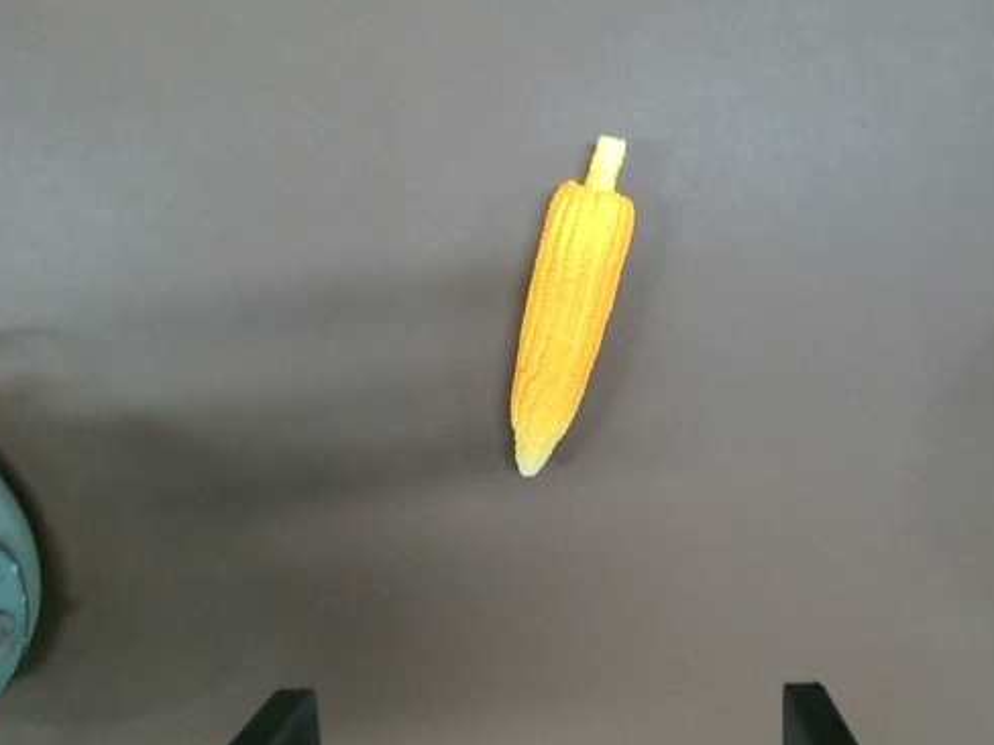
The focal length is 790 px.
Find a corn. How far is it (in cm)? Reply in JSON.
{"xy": [589, 216], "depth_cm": 44.9}
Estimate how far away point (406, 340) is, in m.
0.503
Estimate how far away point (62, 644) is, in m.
0.558
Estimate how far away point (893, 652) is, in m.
0.559
